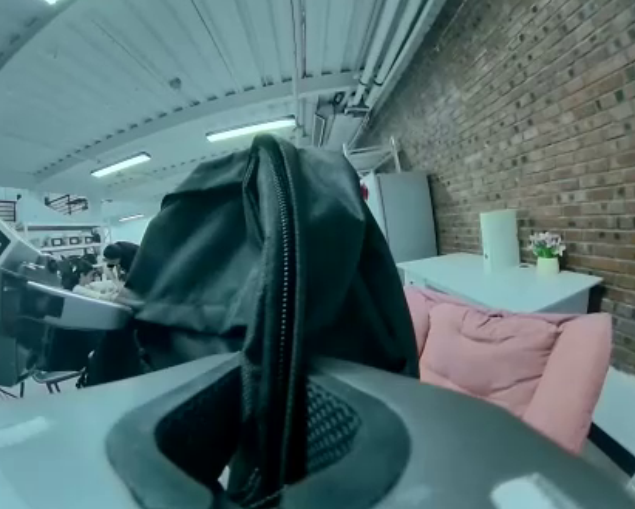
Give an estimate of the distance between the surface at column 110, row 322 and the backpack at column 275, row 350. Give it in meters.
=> 0.164 m.
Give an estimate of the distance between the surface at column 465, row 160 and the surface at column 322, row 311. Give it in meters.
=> 2.019 m.
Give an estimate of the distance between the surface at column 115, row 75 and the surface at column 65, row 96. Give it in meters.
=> 0.630 m.
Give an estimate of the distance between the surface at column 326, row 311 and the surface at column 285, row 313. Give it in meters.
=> 0.022 m.
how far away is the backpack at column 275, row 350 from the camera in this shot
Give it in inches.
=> 3.6 in.
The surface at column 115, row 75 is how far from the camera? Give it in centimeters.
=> 129.0 cm.
